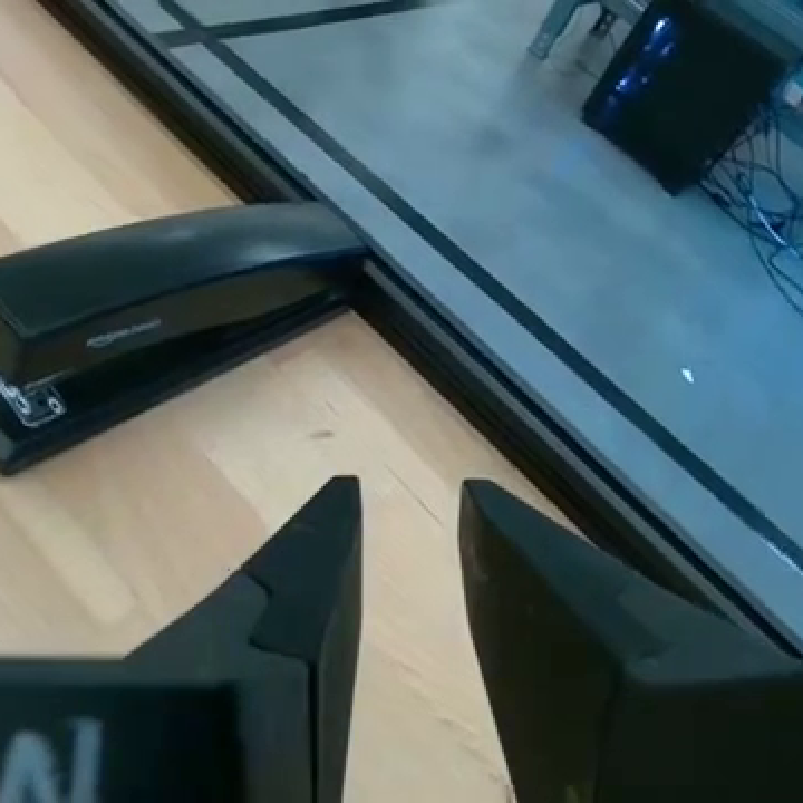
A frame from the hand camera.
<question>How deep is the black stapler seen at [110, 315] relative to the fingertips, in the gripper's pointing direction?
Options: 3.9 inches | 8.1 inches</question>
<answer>3.9 inches</answer>
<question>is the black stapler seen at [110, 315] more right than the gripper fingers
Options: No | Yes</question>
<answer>No</answer>
